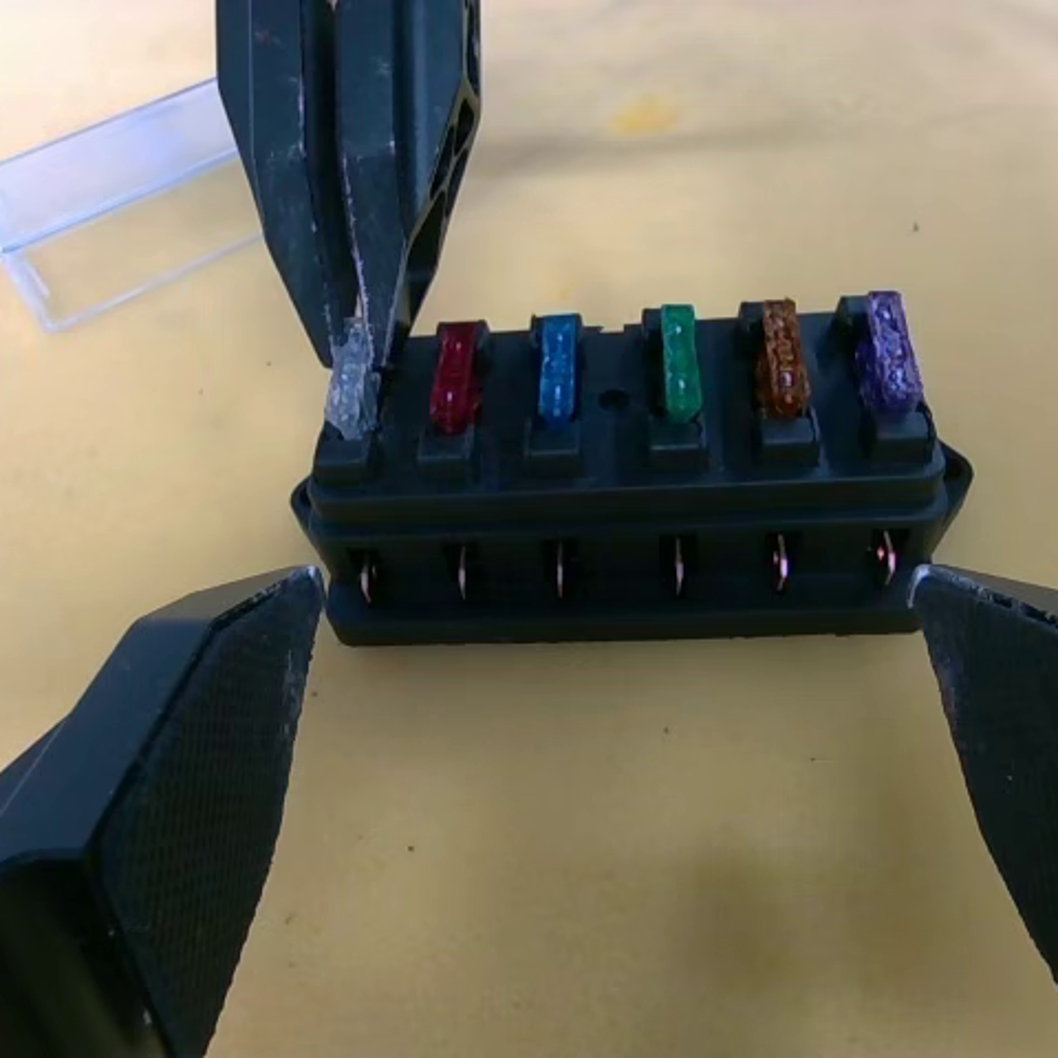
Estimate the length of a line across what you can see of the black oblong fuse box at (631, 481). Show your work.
Physical size ≈ 5.2 cm
Edges: (625, 327), (639, 637)
Size in the image = √((639 - 625)² + (637 - 327)²) = 310 px
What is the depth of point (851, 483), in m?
0.124
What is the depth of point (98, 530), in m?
0.168
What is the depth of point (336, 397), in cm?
13.0
